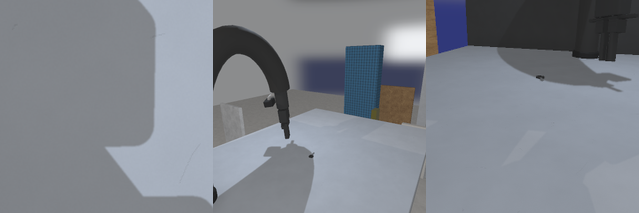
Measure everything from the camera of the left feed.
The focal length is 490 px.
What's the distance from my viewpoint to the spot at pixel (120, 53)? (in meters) Maybe 0.190 m.
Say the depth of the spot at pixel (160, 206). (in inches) It's 7.6 in away.
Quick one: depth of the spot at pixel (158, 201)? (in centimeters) 19.4 cm or so.
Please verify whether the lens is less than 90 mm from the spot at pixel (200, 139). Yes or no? No
